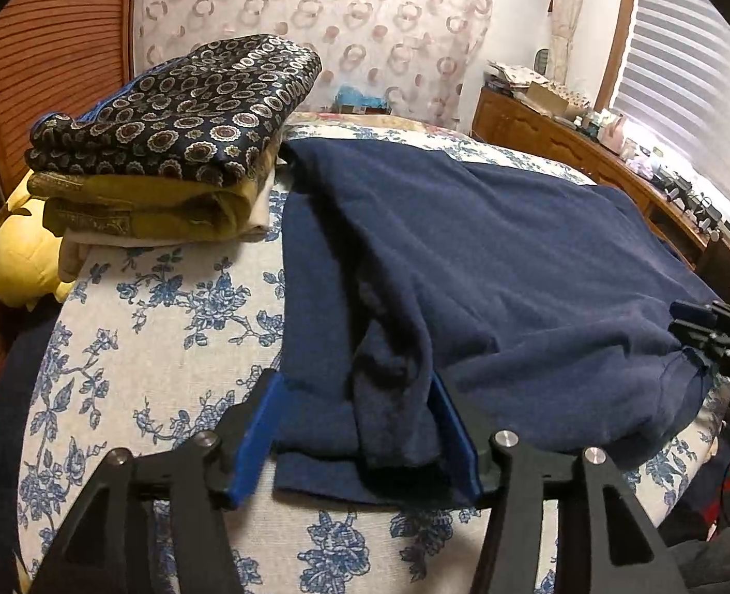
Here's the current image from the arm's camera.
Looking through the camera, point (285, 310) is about 15 centimetres away.
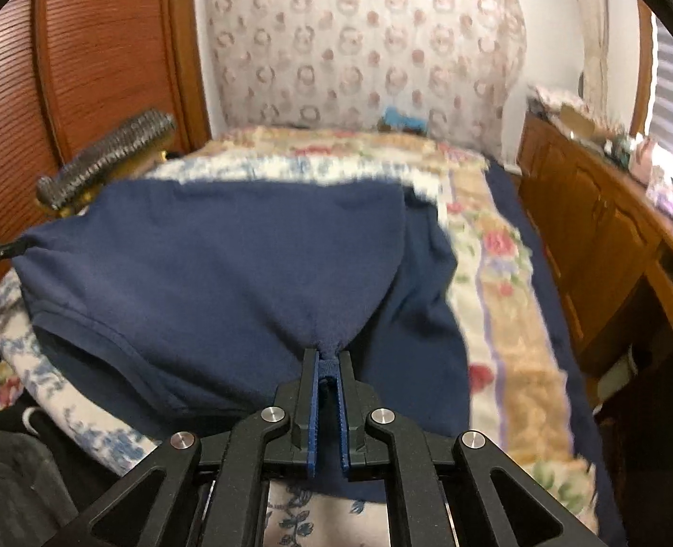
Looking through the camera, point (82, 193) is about 34 centimetres away.
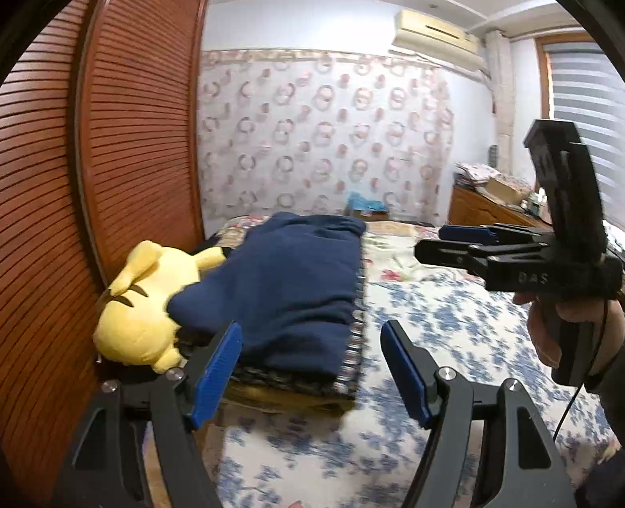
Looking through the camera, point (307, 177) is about 200 centimetres away.
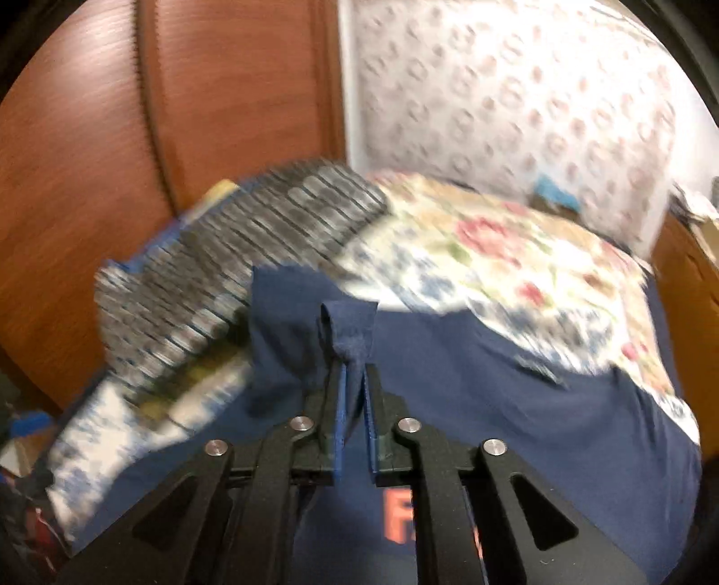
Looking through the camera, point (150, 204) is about 57 centimetres away.
